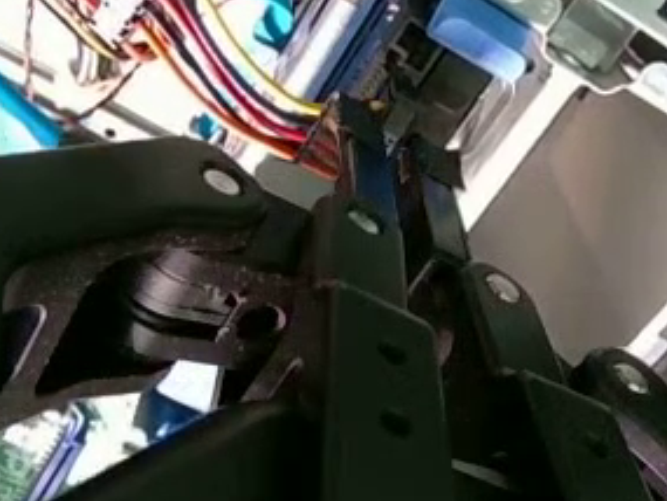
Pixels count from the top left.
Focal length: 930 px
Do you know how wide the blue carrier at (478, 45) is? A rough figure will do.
1 cm

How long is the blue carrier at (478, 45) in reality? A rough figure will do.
2 cm

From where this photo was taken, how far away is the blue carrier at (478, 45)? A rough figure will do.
15 cm

